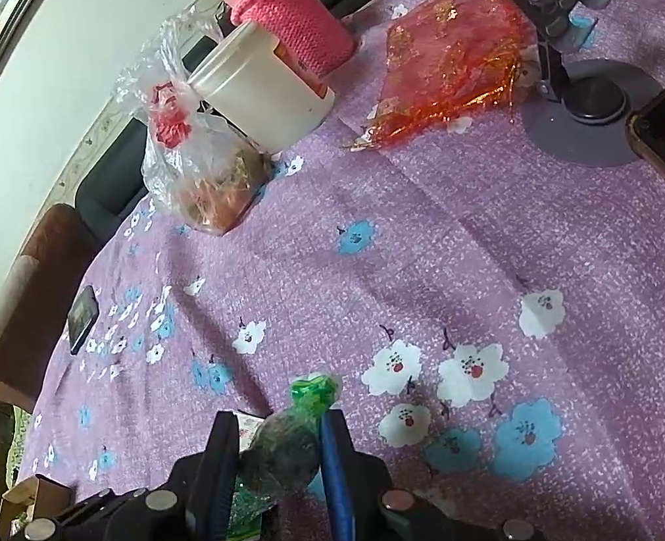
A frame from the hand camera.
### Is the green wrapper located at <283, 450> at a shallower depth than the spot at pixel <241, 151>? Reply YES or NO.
YES.

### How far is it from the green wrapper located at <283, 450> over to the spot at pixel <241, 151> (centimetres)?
28.3 cm.

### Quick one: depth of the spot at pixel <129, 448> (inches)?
9.8 in.

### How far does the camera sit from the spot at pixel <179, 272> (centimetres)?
34.8 cm.

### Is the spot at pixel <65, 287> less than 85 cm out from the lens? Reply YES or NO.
NO.

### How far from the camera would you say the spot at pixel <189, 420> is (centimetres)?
22.9 cm.

